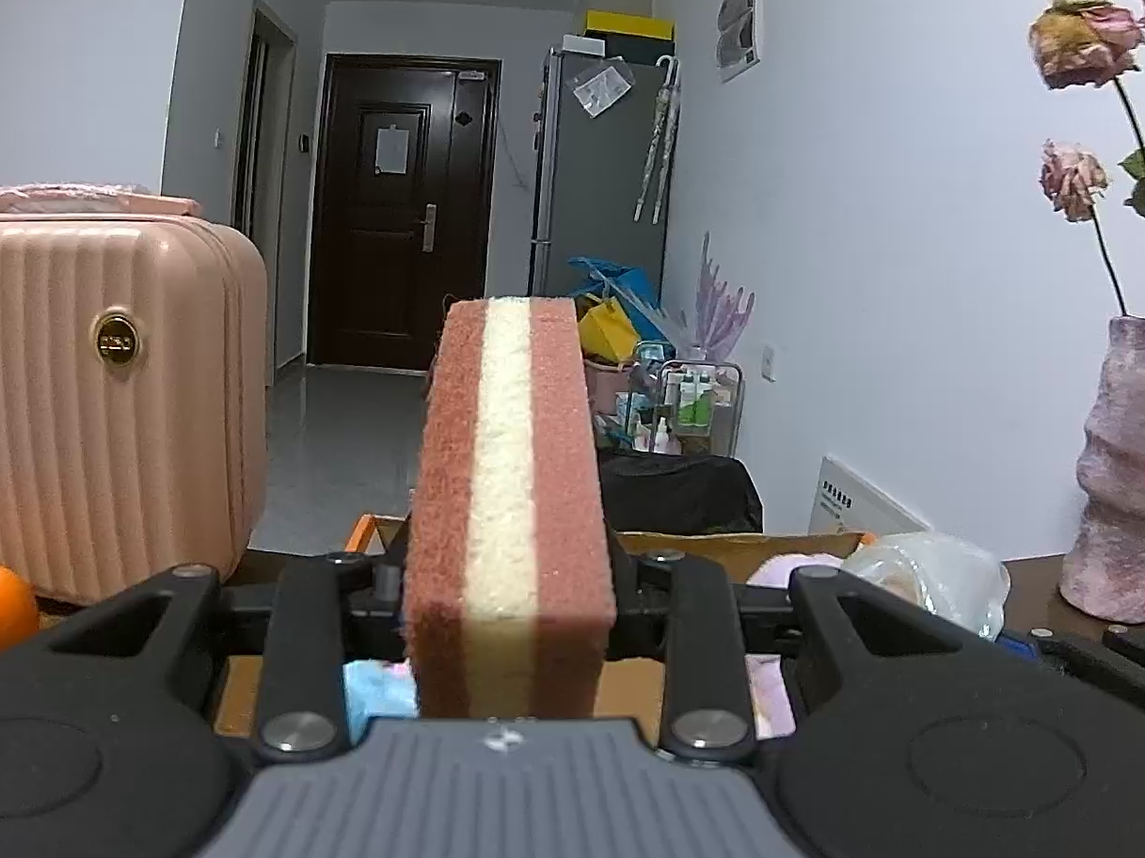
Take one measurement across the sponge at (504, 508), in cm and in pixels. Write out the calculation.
Real size ≈ 3.1 cm
Opposite edges: (411, 509), (602, 507)
Size in pixels = √((602 - 411)² + (509 - 507)²) = 191 px
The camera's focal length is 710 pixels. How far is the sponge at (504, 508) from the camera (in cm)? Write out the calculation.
Distance = focal length · real size / size in pixels = 710 · 3.1 / 191 = 11.5 cm
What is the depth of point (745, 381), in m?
1.911
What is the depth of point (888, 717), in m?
0.056
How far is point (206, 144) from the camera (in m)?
2.741
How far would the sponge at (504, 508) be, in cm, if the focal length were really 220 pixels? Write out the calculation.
Distance = focal length · real size / size in pixels = 220 · 3.1 / 191 = 3.6 cm
